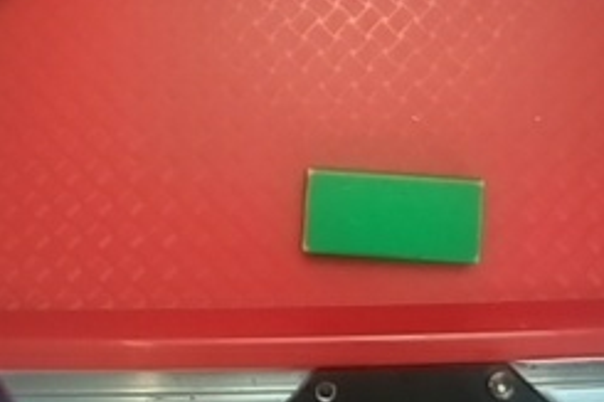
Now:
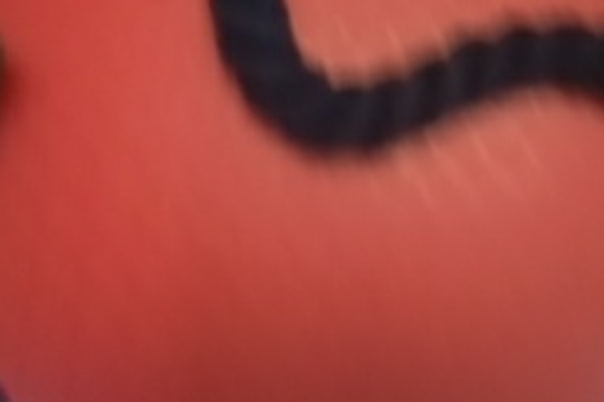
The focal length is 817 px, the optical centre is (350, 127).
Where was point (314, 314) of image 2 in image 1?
[229, 43]
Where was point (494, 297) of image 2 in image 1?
[340, 17]
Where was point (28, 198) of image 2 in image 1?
[40, 2]
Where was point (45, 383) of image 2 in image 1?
[66, 112]
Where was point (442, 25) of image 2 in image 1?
out of view
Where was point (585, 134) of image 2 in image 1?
out of view
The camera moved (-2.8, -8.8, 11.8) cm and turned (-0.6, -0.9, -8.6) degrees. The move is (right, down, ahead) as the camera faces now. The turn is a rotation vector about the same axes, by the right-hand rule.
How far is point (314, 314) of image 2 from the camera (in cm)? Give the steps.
Match in image 1: (229, 43)
Lens distortion: small
Without the rotation = (229, 43) rotated by (0.6, 0.9, 8.6) degrees = (256, 18)
Disparity in y = 18 - 314 = -296 px
Pixels from centre = 18 - 127 = -109 px
Depth = (focal length · move down - pixels from centre · move ahead) / disparity = (817 · (-8.8) - (-109) · 11.8) / (-296) = (-7189.6 - (-1286.2)) / (-296) = -5903.4 / (-296) = 19.9 cm
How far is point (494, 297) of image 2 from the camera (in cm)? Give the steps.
Match in image 1: (340, 17)
Lens distortion: small
Without the rotation = (340, 17) rotated by (0.6, 0.9, 8.6) degrees = (370, 9)
Disparity in y = 9 - 297 = -288 px
Pixels from centre = 9 - 127 = -118 px
Depth = (focal length · move down - pixels from centre · move ahead) / disparity = (817 · (-8.8) - (-118) · 11.8) / (-288) = (-7189.6 - (-1392.4)) / (-288) = -5797.2 / (-288) = 20.1 cm
